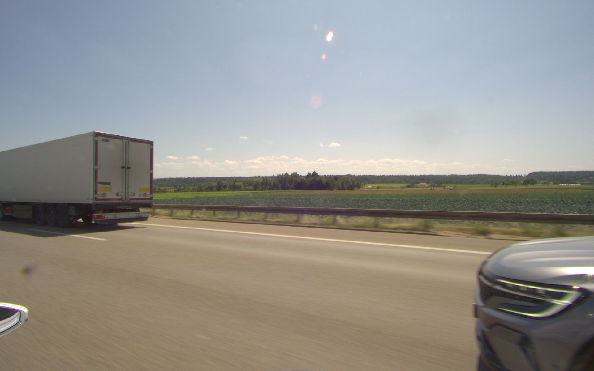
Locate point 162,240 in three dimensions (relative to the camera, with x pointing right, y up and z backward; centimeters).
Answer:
(-458, -160, -1028)

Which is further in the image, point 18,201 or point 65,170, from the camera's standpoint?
point 18,201

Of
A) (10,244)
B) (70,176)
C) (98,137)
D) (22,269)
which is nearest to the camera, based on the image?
(22,269)

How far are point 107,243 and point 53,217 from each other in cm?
773

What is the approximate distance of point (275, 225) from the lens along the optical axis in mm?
14667

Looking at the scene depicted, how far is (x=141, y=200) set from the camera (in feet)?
42.8

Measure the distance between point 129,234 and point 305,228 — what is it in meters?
7.14

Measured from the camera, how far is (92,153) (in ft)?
41.5

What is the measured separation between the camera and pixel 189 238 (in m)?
10.7

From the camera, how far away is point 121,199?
483 inches

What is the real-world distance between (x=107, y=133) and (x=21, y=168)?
360 inches

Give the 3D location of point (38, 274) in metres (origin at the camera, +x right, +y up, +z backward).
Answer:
(-5.00, -1.55, -5.87)

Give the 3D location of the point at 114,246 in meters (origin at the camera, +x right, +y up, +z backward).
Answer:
(-5.48, -1.60, -9.08)

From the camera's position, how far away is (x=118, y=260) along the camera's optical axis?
714 cm

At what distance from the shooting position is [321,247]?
8.86m

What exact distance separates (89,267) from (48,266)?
1.05m

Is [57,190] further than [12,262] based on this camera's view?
Yes

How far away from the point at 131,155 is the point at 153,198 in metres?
2.01

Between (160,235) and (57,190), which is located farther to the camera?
(57,190)

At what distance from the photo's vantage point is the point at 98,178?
40.5 ft

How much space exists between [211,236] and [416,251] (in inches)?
280

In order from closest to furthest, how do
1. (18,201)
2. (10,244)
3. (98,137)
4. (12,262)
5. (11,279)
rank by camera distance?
(11,279) < (12,262) < (10,244) < (98,137) < (18,201)

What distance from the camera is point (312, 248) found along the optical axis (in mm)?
8691
